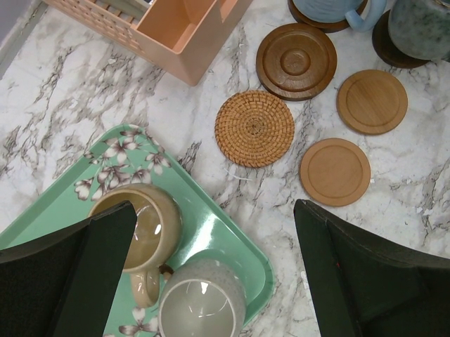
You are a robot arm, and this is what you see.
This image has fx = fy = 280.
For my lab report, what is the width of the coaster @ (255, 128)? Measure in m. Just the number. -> 0.106
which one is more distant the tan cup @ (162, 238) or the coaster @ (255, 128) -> coaster
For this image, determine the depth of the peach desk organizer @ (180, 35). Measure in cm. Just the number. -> 39.8
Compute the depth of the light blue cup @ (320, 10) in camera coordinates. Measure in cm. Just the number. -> 35.6
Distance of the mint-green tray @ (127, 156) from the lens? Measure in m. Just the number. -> 0.384
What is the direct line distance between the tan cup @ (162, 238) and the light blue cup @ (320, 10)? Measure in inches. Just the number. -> 13.5
